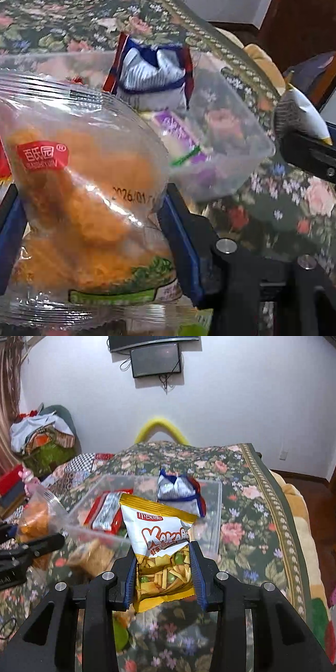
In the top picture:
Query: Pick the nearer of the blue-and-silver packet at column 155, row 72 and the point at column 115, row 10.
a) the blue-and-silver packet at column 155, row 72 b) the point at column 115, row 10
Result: a) the blue-and-silver packet at column 155, row 72
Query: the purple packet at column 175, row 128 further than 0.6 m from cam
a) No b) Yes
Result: a) No
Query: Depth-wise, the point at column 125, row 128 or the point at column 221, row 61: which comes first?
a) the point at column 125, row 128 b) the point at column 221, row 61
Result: a) the point at column 125, row 128
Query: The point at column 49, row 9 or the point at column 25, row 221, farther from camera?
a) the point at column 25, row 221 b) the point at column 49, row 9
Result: b) the point at column 49, row 9
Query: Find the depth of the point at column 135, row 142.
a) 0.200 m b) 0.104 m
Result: b) 0.104 m
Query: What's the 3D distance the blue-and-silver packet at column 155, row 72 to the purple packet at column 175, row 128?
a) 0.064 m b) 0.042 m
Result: a) 0.064 m
